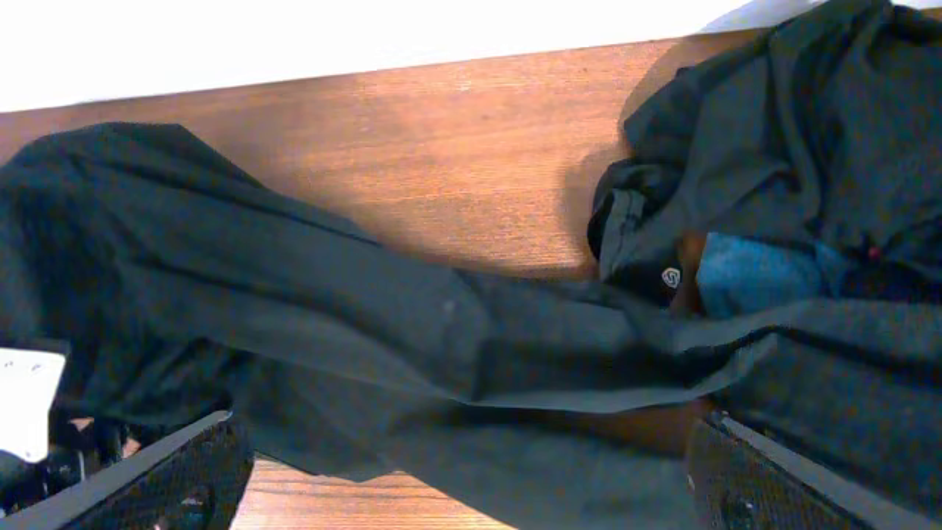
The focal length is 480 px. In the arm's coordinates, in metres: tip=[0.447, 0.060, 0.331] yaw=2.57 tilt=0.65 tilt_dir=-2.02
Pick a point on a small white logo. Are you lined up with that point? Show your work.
Small white logo: at (671, 274)
Going straight down, the gripper lands at: (502, 387)
Error right in the picture ≈ 0.148 m
Error up in the picture ≈ 0.097 m
Picture right, in the arm's axes = (cos(yaw), sin(yaw)) = (cos(2.57), sin(2.57)) = (-0.841, 0.541)
Picture up, in the arm's axes = (-sin(yaw), cos(yaw)) = (-0.541, -0.841)
Move = error right * picture right + error up * picture up = 0.148 * (-0.841, 0.541) + 0.097 * (-0.541, -0.841) = (-0.177, -0.002) m
Goal = tip + move = (0.447, 0.060) + (-0.177, -0.002) = (0.270, 0.058) m
Length of the move = sqrt((-0.177)^2 + (-0.002)^2) = 0.177 m
Lined up (within 0.02 m)? 0.177 >= 0.02, so no
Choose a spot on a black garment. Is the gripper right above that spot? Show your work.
Black garment: at (224, 299)
Going straight down, the gripper lands at: (502, 387)
Error right in the picture ≈ -0.238 m
Error up in the picture ≈ 0.070 m
Picture right, in the arm's axes = (cos(yaw), sin(yaw)) = (cos(2.57), sin(2.57)) = (-0.841, 0.541)
Picture up, in the arm's axes = (-sin(yaw), cos(yaw)) = (-0.541, -0.841)
Move = error right * picture right + error up * picture up = -0.238 * (-0.841, 0.541) + 0.070 * (-0.541, -0.841) = (0.162, -0.188) m
Goal = tip + move = (0.447, 0.060) + (0.162, -0.188) = (0.609, -0.128) m
Length of the move = sqrt(0.162^2 + (-0.188)^2) = 0.248 m
Lined up (within 0.02 m)? 0.248 >= 0.02, so no
